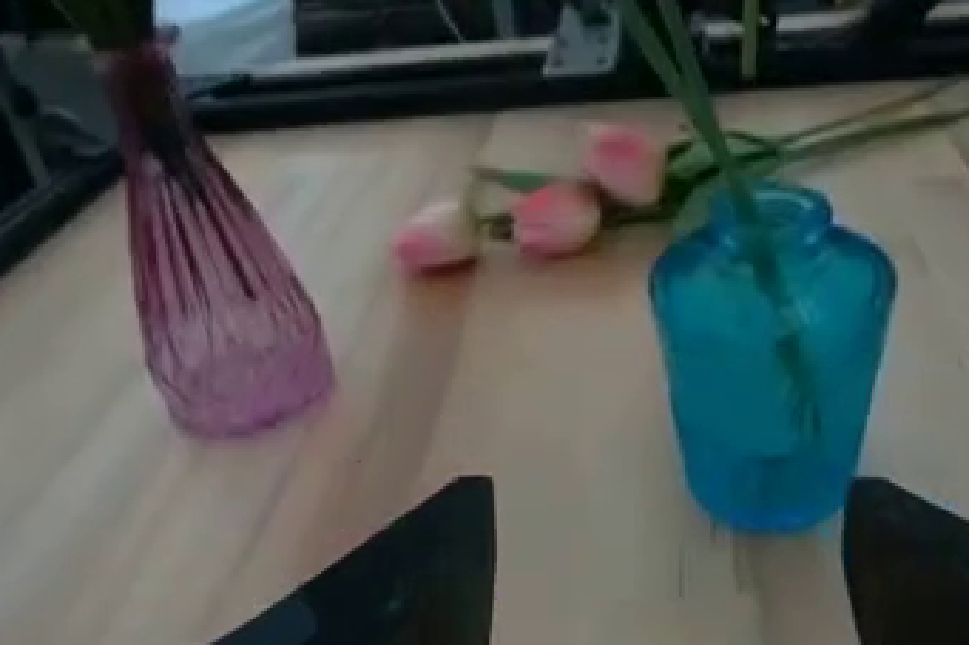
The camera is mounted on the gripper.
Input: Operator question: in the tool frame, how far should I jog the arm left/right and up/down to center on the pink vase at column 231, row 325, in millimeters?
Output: 148 millimeters left, then 47 millimeters down
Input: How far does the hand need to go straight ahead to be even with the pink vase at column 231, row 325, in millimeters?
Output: 231 millimeters
